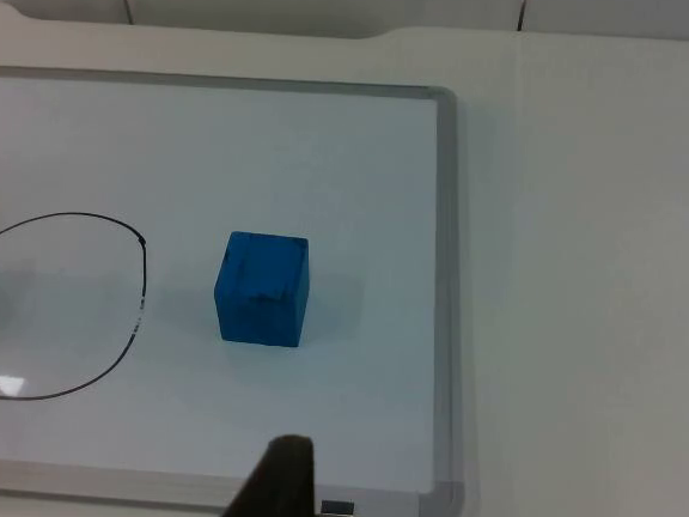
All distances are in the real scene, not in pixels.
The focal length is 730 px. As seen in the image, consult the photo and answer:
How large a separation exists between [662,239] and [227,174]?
0.325 metres

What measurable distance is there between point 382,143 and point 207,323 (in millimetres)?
219

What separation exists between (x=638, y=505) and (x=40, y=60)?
61.5cm

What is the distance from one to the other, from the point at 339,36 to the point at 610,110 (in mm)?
287

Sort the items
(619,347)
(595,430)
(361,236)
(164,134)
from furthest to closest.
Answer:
(164,134)
(361,236)
(619,347)
(595,430)

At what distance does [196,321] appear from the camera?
18.54 inches

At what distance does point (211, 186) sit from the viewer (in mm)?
560

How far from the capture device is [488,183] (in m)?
0.569

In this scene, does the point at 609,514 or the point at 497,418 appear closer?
the point at 609,514

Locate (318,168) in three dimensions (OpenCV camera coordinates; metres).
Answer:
(-0.020, -0.071, 0.575)

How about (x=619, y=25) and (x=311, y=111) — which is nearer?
(x=311, y=111)

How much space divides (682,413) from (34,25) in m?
0.665

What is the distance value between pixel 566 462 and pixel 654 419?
6.4 cm

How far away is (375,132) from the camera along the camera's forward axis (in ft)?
1.983

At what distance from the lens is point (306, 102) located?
632 mm

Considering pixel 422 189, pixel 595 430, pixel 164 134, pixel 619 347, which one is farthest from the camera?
pixel 164 134

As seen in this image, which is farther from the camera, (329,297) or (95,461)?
(329,297)

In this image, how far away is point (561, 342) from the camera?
0.465 metres

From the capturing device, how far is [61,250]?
514 millimetres

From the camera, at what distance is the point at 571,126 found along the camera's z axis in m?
0.619

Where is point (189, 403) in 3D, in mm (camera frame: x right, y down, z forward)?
(-92, 86, 430)

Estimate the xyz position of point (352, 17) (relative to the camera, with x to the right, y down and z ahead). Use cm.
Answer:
(0.8, -24.2, 74.9)

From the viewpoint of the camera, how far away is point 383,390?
43.5cm
